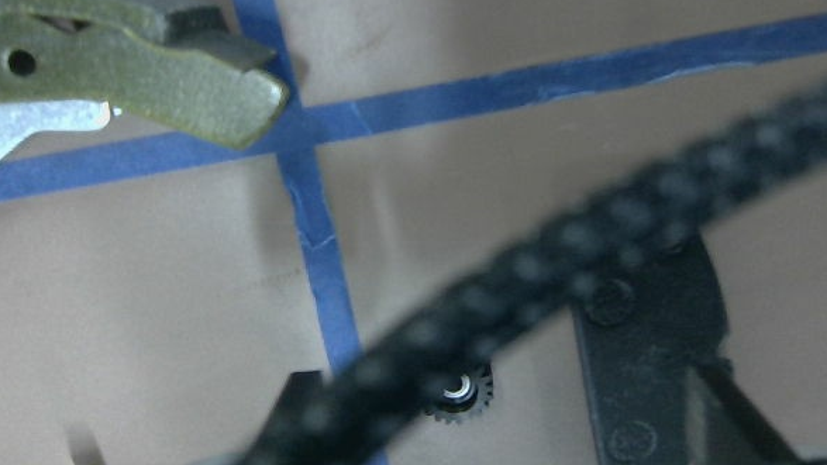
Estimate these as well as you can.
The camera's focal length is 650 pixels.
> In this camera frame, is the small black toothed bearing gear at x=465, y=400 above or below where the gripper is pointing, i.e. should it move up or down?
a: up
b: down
b
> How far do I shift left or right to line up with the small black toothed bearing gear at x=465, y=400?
left: 9 millimetres
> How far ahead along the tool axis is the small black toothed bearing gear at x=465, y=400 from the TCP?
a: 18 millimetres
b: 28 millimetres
b
